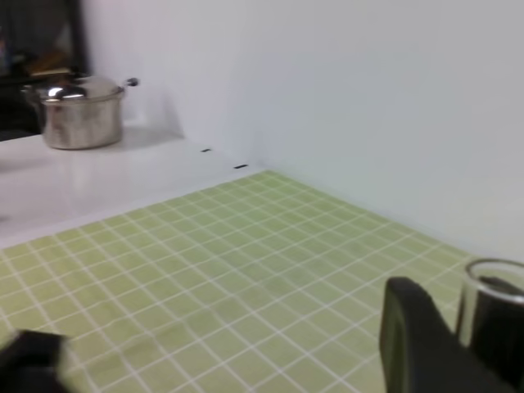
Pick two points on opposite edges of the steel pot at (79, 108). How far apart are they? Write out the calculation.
True size ≈ 18.1 cm
Opposite edges: (81, 78), (83, 148)
Apparent size = √((83 - 81)² + (148 - 78)²) = 70 px
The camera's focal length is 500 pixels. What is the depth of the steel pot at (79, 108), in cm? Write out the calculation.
Depth = focal length × true size / apparent size = 500 × 18.1 / 70 = 129.3 cm
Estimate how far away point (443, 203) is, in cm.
76.2
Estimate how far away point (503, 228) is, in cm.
69.8
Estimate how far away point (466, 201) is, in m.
0.732
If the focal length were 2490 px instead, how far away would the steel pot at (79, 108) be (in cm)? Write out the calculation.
Depth = focal length × true size / apparent size = 2490 × 18.1 / 70 = 643.8 cm
